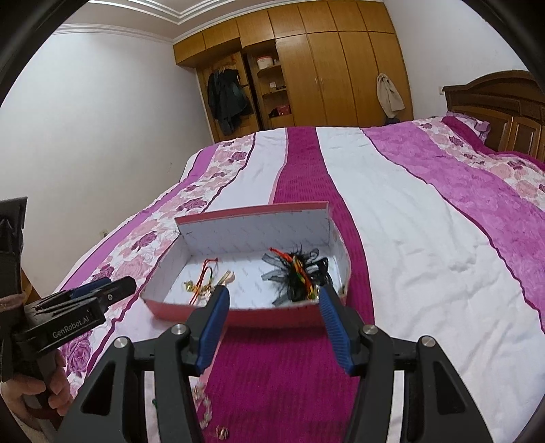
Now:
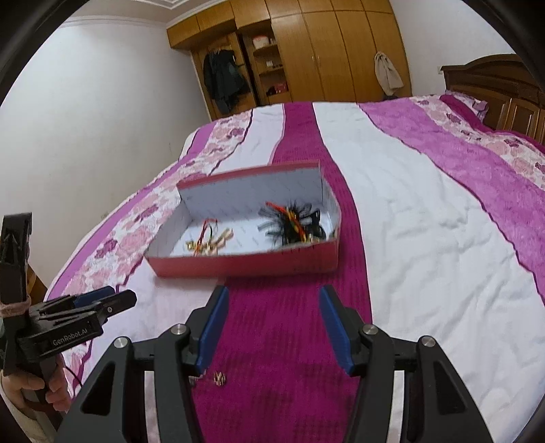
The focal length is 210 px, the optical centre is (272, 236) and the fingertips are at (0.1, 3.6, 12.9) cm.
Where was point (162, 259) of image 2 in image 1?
[159, 303]
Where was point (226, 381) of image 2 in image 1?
[229, 435]
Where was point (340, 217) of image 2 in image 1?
[349, 267]
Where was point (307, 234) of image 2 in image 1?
[314, 285]
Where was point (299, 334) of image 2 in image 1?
[304, 393]
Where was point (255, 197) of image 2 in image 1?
[258, 236]
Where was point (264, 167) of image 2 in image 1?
[268, 206]
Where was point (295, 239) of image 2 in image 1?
[301, 290]
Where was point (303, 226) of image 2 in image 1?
[309, 274]
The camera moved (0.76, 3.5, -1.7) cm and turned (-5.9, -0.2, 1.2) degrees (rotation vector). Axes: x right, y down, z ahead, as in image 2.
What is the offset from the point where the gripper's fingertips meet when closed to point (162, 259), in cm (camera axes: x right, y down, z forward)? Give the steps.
Match in image 1: (159, 303)
Lens distortion: too large to triangulate
Estimated depth ≈ 25.8 cm
Right of the camera ≈ -15.1 cm
Down from the camera ≈ 3.2 cm
From the fingertips = (right, down, depth) − fingertips = (-15.1, 3.2, 25.8) − (0.1, 3.6, 12.9) = (-15.2, -0.4, 12.9) cm
Between the fingers? no
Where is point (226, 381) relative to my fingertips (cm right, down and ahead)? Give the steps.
Match in image 1: (229, 435)
Lens distortion: too large to triangulate
Estimated depth ≈ 16.0 cm
Right of the camera ≈ -4.4 cm
Down from the camera ≈ 13.7 cm
From the fingertips = (right, down, depth) − fingertips = (-4.4, 13.7, 16.0) − (0.1, 3.6, 12.9) = (-4.5, 10.1, 3.1) cm
Between the fingers? no
